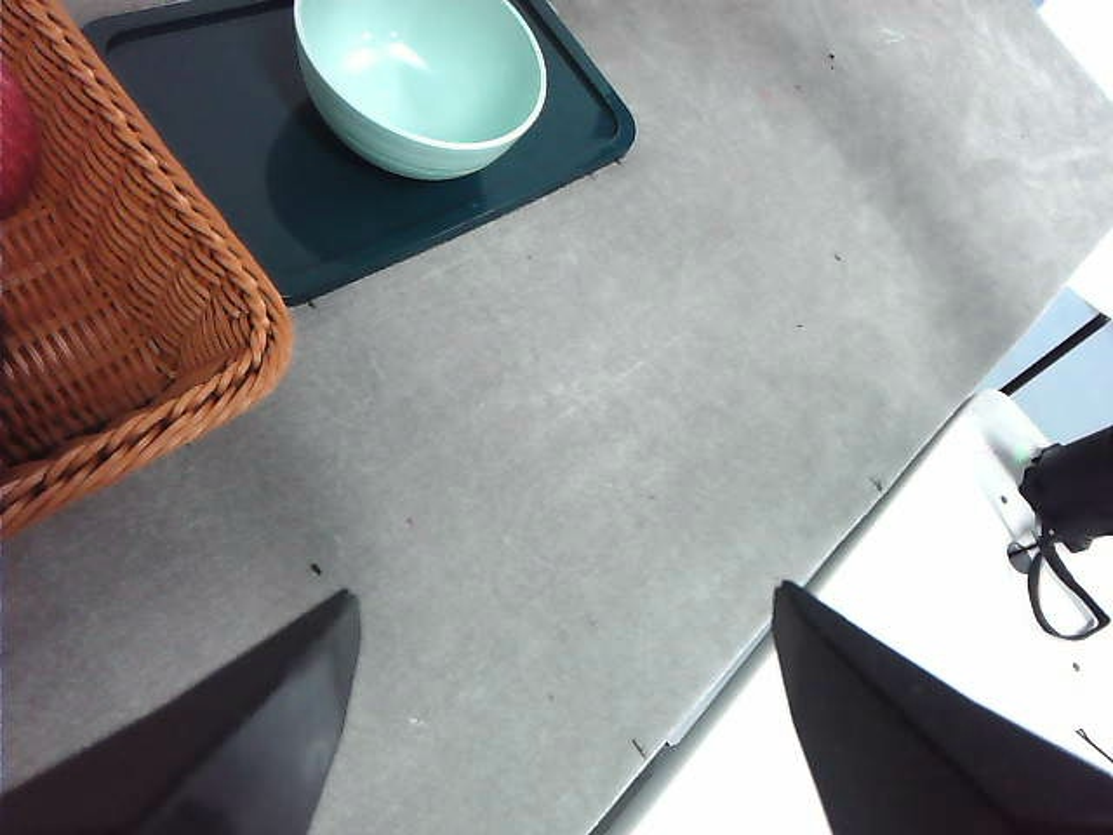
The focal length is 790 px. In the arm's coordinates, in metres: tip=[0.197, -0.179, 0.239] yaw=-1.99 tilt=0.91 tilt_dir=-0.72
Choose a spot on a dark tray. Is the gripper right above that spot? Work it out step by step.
Dark tray: at (206, 65)
Going straight down, the gripper lands at: (369, 753)
Error right in the picture: about -0.117 m
Error up in the picture: about 0.304 m
Picture right, in the arm's axes = (cos(yaw), sin(yaw)) = (cos(-1.99), sin(-1.99)) = (-0.407, -0.913)
Picture up, in the arm's axes = (-sin(yaw), cos(yaw)) = (0.913, -0.407)
Move = error right * picture right + error up * picture up = -0.117 * (-0.407, -0.913) + 0.304 * (0.913, -0.407) = (0.325, -0.017) m
Goal = tip + move = (0.197, -0.179) + (0.325, -0.017) = (0.522, -0.196) m
Length of the move = sqrt(0.325^2 + (-0.017)^2) = 0.325 m
Lined up (within 0.02 m)? 0.325 >= 0.02, so no
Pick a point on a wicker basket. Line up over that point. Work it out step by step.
Wicker basket: at (145, 322)
Going straight down, the gripper lands at: (369, 753)
Error right in the picture: about -0.110 m
Error up in the picture: about 0.154 m
Picture right, in the arm's axes = (cos(yaw), sin(yaw)) = (cos(-1.99), sin(-1.99)) = (-0.407, -0.913)
Picture up, in the arm's axes = (-sin(yaw), cos(yaw)) = (0.913, -0.407)
Move = error right * picture right + error up * picture up = -0.110 * (-0.407, -0.913) + 0.154 * (0.913, -0.407) = (0.185, 0.038) m
Goal = tip + move = (0.197, -0.179) + (0.185, 0.038) = (0.382, -0.141) m
Length of the move = sqrt(0.185^2 + 0.038^2) = 0.189 m
Lined up before the move (within 0.02 m)? 0.189 >= 0.02, so no
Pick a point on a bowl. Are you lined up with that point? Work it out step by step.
Bowl: at (426, 86)
Going straight down, the gripper lands at: (369, 753)
Error right in the picture: about -0.012 m (as if seen from straight overhead; perspective puts the point's pixel right of the landing spot)
Error up in the picture: about 0.333 m
Picture right, in the arm's axes = (cos(yaw), sin(yaw)) = (cos(-1.99), sin(-1.99)) = (-0.407, -0.913)
Picture up, in the arm's axes = (-sin(yaw), cos(yaw)) = (0.913, -0.407)
Move = error right * picture right + error up * picture up = -0.012 * (-0.407, -0.913) + 0.333 * (0.913, -0.407) = (0.309, -0.125) m
Goal = tip + move = (0.197, -0.179) + (0.309, -0.125) = (0.506, -0.304) m
Length of the move = sqrt(0.309^2 + (-0.125)^2) = 0.333 m
Lined up (within 0.02 m)? 0.333 >= 0.02, so no
